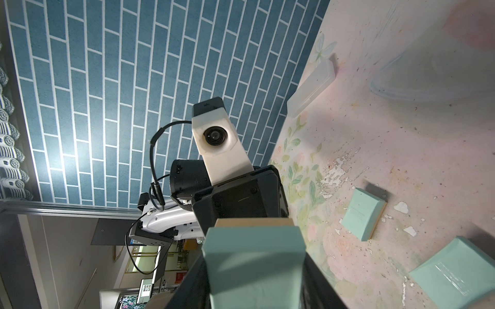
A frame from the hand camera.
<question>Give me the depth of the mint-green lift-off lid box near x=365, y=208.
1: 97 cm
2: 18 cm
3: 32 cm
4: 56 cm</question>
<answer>3: 32 cm</answer>
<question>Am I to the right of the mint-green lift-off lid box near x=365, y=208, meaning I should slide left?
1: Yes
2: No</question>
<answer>2: No</answer>
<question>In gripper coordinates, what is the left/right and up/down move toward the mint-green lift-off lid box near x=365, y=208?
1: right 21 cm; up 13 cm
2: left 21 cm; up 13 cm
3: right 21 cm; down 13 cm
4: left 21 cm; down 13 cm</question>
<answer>3: right 21 cm; down 13 cm</answer>
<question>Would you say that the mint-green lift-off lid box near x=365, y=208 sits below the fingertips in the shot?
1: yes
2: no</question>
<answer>2: no</answer>
